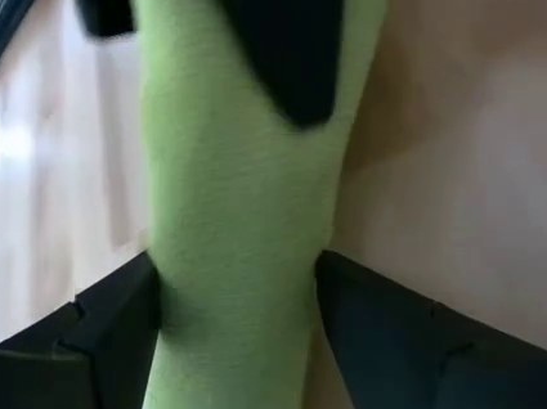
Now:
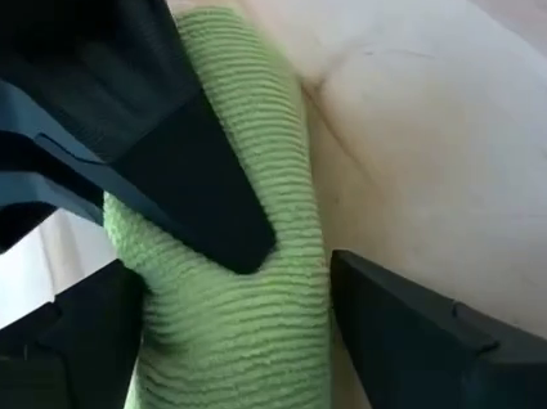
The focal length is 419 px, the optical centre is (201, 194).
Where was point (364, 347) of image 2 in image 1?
on the gripper
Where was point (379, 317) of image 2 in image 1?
on the gripper
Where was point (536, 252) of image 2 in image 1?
out of view
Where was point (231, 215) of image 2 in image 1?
moved
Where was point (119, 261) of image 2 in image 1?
on the gripper
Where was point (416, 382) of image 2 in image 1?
on the gripper
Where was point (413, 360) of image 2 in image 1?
on the gripper
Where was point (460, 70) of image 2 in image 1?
out of view
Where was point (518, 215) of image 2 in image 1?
out of view
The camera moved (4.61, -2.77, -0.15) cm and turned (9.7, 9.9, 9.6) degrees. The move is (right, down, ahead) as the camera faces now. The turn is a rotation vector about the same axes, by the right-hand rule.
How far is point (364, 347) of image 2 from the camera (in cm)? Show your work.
In image 1: it moves with the camera, so can't triangulate
Depth ≈ 8.7 cm
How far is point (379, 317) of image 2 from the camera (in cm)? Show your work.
In image 1: it moves with the camera, so can't triangulate
Depth ≈ 8.1 cm
